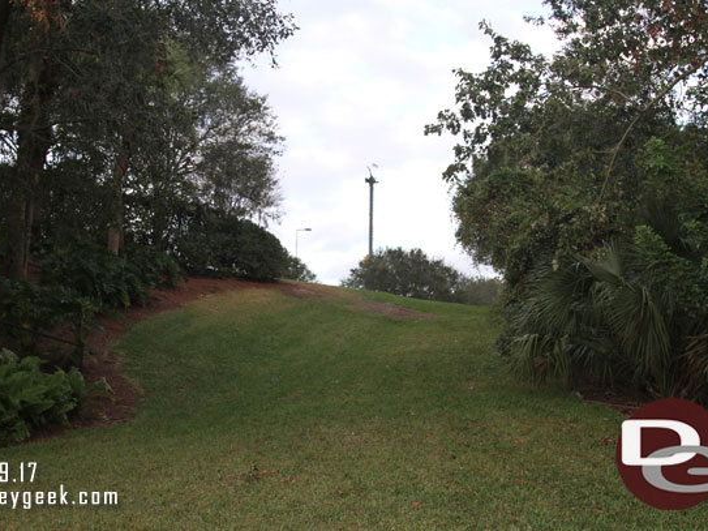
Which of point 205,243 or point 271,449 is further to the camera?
point 205,243

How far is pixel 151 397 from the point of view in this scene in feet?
35.0

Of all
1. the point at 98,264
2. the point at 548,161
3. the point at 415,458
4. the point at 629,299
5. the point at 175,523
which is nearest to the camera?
the point at 175,523

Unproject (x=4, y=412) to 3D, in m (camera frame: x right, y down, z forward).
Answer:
(-4.31, 1.82, 7.68)

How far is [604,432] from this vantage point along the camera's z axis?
7418mm

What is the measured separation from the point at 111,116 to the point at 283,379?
594cm

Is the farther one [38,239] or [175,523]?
[38,239]

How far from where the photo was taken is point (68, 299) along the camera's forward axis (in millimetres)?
11024

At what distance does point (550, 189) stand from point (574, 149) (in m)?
1.01

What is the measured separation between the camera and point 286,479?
19.2ft

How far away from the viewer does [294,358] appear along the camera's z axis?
14.1 metres

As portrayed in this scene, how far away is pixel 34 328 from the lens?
10.3m

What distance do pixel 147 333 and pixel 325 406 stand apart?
6.44m

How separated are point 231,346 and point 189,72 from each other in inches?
249

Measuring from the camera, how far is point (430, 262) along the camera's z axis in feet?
116

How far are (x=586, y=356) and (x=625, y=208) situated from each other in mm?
2213

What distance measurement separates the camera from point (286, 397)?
1062 cm

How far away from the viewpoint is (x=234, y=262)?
72.0 ft

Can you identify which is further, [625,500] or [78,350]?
[78,350]

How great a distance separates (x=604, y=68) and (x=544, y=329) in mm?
4047

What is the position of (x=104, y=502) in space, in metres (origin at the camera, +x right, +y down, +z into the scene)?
(-2.09, 1.99, 5.24)

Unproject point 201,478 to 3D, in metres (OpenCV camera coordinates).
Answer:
(-1.45, 2.02, 5.95)

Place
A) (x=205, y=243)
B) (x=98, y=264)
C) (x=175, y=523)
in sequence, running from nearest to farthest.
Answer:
(x=175, y=523) < (x=98, y=264) < (x=205, y=243)
